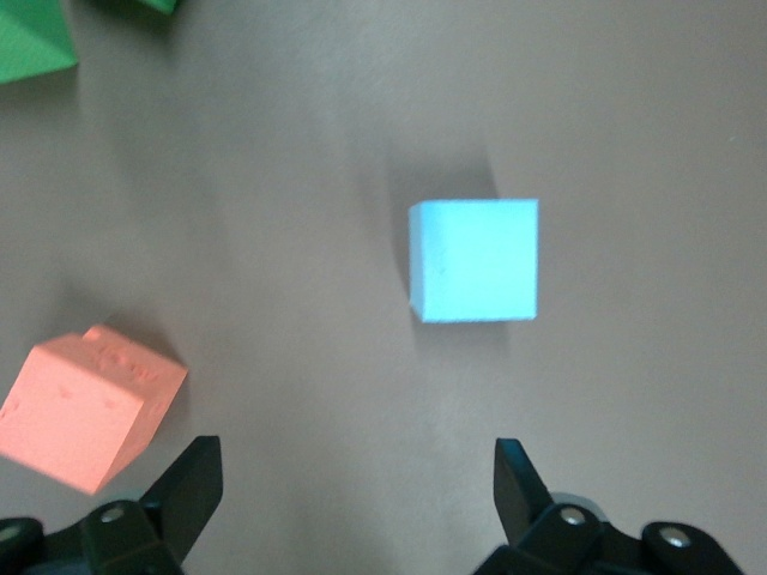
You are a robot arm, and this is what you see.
Moving leftward in the image from the placed light blue block at pixel (472,246), is the gripper heading away from or toward the pink block at pixel (89,400)?

toward

Swiping the pink block at pixel (89,400) away from the gripper: left or right, from the camera's view?

left

